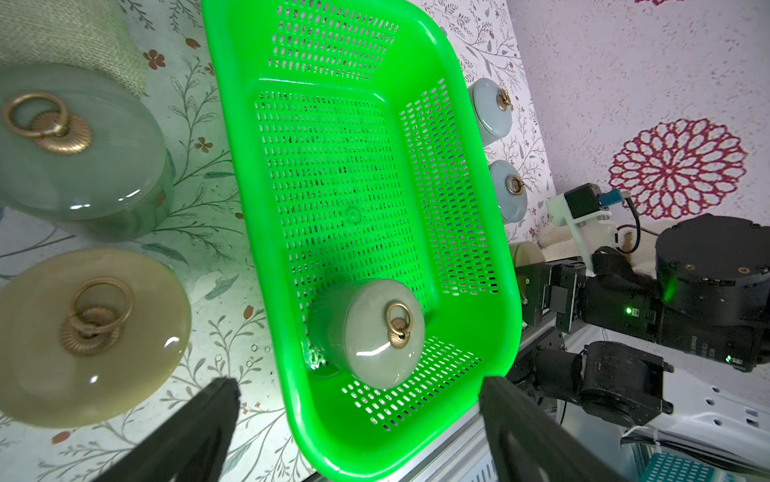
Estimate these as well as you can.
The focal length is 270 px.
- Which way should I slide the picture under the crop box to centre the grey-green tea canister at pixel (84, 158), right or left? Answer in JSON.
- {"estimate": "right"}
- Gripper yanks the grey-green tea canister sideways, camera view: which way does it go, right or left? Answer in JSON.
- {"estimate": "right"}
